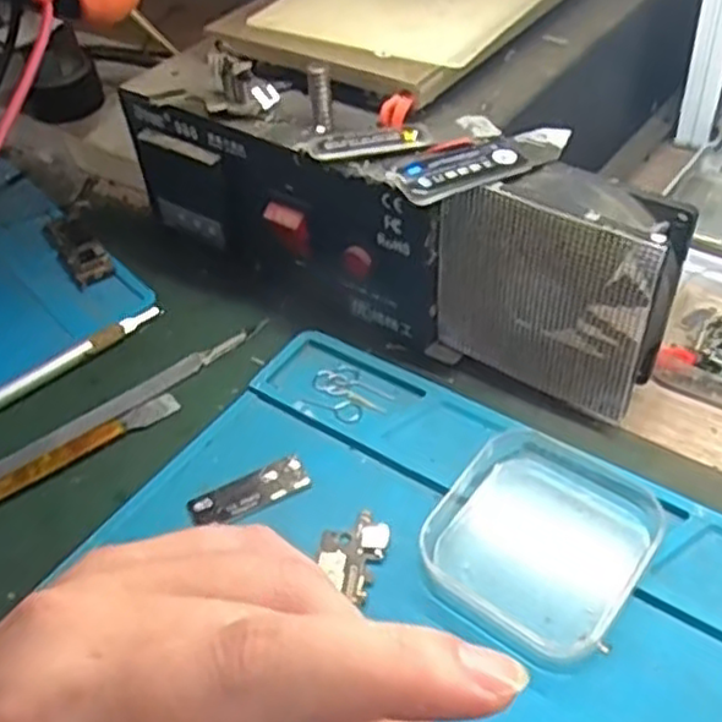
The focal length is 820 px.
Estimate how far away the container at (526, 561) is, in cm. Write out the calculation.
Opposite edges: (447, 491), (629, 597)
True size: about 6.9 cm
Size in the image = sqrt((629 - 447)^2 + (597 - 491)^2) = 211 px
Depth = focal length * true size / size in the image = 820 * 6.9 / 211 = 26.8 cm
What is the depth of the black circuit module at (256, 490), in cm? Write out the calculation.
Opposite edges: (191, 521), (306, 468)
True size: about 4.5 cm
Size in the image = sqrt((306 - 191)^2 + (521 - 468)^2) = 127 px
Depth = focal length * true size / size in the image = 820 * 4.5 / 127 = 29.1 cm
